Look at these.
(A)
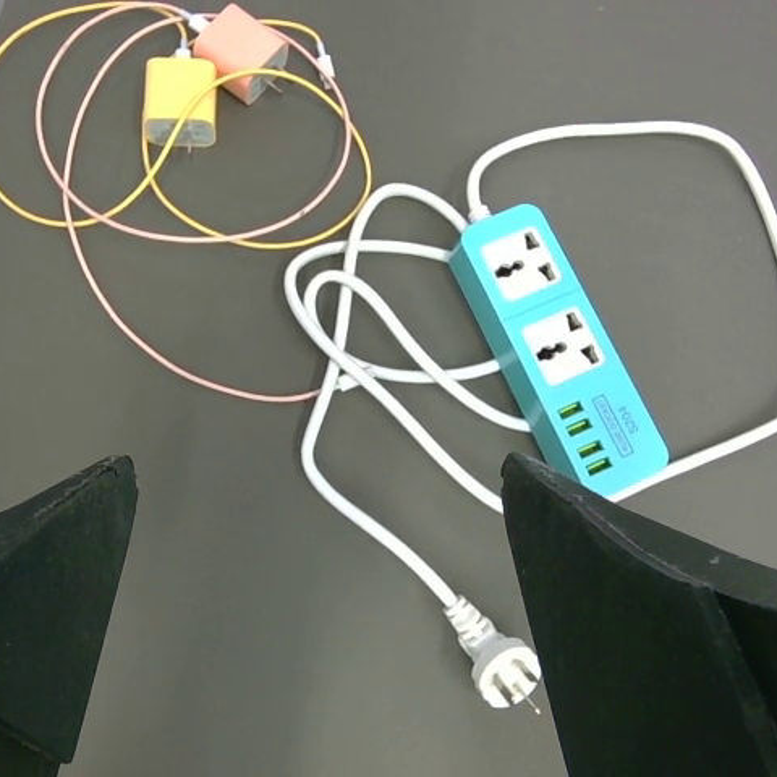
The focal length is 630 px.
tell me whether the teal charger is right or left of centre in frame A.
Right.
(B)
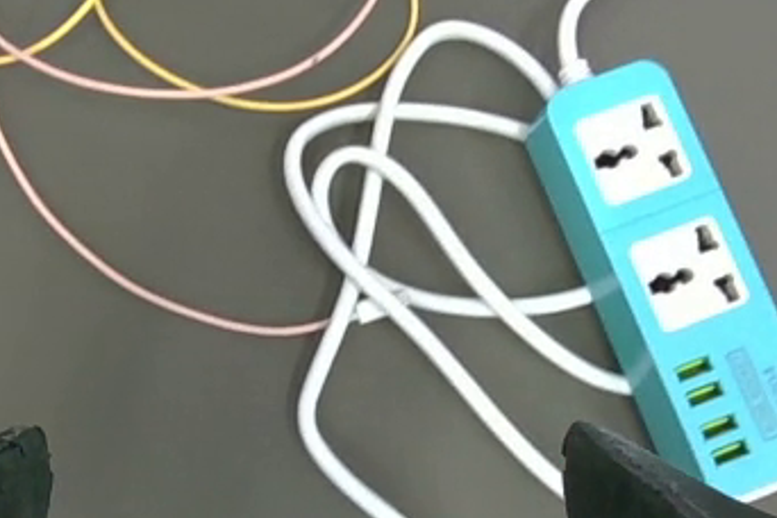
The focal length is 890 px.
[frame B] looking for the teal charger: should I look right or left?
Right.
